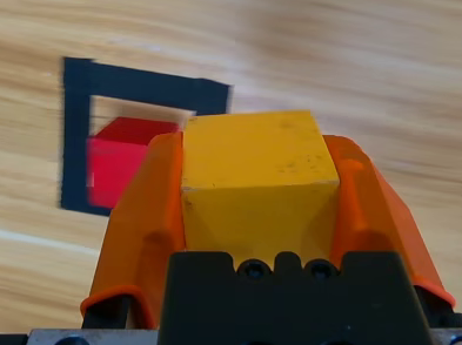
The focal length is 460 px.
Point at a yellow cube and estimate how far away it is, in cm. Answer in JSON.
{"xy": [260, 174], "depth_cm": 11.5}
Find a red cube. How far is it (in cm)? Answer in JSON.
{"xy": [119, 148], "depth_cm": 24.3}
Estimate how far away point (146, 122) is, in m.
0.27
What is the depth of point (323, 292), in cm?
7.4
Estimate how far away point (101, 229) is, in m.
0.31
